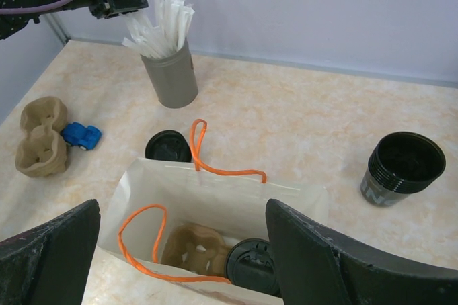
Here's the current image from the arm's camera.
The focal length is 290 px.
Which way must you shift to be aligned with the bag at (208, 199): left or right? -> right
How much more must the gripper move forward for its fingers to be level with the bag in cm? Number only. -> 13.9
